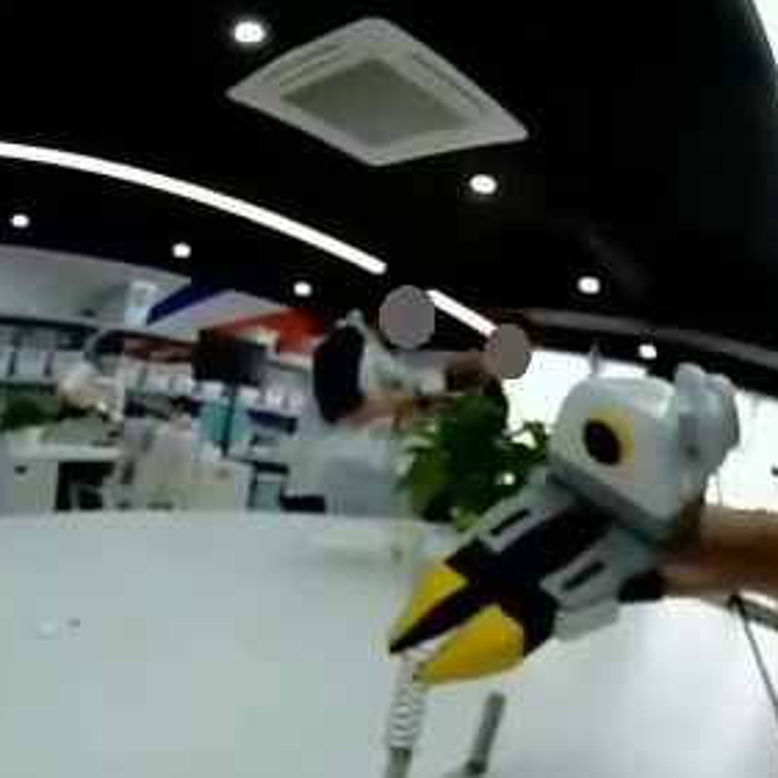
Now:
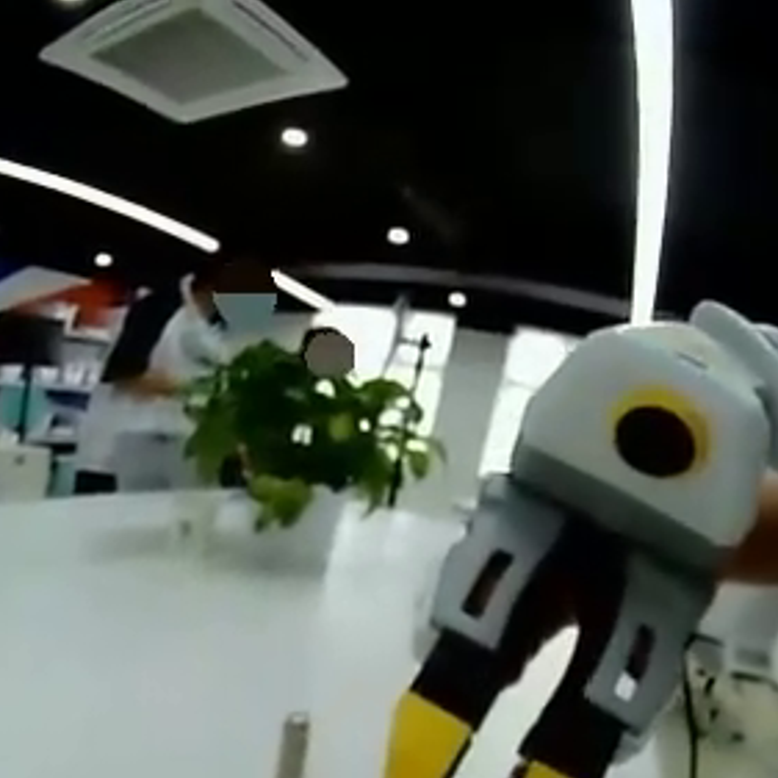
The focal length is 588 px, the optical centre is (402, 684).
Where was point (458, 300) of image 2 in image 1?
[648, 352]
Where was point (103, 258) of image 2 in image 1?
[303, 288]
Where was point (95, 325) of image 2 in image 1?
[296, 352]
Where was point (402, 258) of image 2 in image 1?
[594, 308]
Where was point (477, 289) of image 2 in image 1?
[667, 342]
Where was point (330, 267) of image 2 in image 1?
[528, 312]
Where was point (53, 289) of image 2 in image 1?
[254, 314]
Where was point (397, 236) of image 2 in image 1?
[588, 286]
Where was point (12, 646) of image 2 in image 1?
[250, 627]
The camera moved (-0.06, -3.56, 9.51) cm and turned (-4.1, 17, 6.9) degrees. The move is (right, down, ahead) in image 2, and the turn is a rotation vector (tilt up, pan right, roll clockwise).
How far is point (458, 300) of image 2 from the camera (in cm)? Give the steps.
Same point in image 1: (648, 352)
Lens distortion: too large to triangulate
Depth: about 441.5 cm
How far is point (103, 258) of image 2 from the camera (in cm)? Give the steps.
Same point in image 1: (303, 288)
Lens distortion: too large to triangulate
Depth: about 384.2 cm
